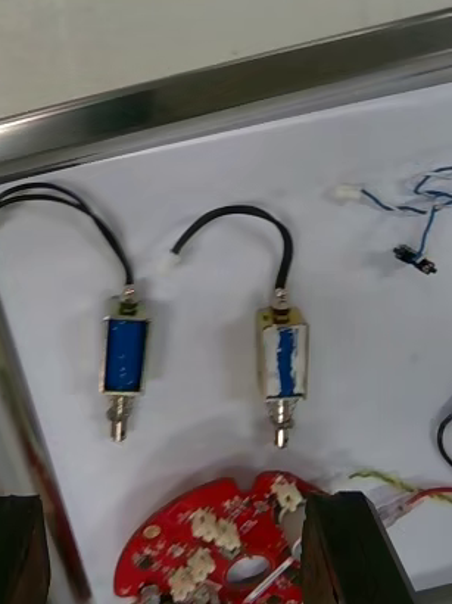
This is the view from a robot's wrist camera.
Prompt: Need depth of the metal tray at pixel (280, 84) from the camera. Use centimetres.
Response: 15.4

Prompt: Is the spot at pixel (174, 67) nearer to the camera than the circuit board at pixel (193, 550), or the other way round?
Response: spot at pixel (174, 67)

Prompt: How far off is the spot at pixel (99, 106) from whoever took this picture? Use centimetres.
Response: 14.8

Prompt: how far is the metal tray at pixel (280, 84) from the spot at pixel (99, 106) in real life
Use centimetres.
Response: 5.0

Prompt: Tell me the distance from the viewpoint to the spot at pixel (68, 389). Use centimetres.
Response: 20.6

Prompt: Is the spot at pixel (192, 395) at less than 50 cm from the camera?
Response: Yes

